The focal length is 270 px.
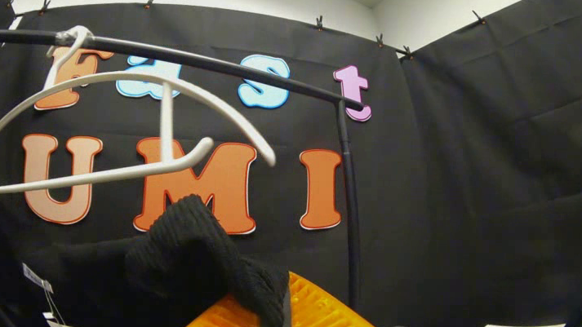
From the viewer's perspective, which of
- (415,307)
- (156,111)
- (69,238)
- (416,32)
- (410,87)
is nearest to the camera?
(69,238)

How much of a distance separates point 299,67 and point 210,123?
19.39 inches

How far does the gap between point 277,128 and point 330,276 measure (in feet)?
2.073

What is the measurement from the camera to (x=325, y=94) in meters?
0.410

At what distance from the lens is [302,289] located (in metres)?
0.122

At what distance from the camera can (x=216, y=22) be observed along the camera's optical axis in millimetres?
930

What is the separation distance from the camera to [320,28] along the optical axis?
114.0 cm

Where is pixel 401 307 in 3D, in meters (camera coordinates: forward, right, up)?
(0.943, 0.515, -0.749)

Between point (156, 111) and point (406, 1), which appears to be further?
point (406, 1)

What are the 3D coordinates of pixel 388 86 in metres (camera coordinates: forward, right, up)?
(1.206, 0.505, 0.436)

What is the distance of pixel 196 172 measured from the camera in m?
0.770

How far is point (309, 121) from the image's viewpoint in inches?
38.18

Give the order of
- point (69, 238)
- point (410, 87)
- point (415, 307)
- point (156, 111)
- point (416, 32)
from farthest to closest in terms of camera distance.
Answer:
point (416, 32) → point (410, 87) → point (415, 307) → point (156, 111) → point (69, 238)

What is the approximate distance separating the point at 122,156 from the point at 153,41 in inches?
20.66

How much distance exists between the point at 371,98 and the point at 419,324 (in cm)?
131.1

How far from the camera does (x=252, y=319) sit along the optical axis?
0.096m

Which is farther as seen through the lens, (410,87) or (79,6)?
(410,87)

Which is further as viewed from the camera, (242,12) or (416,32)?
(416,32)

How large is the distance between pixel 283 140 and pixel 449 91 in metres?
0.910

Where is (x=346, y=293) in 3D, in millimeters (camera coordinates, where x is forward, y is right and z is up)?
(848, 215, -548)

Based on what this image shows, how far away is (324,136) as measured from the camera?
38.50 inches

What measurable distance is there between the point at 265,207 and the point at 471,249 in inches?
37.25

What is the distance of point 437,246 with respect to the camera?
1034 mm
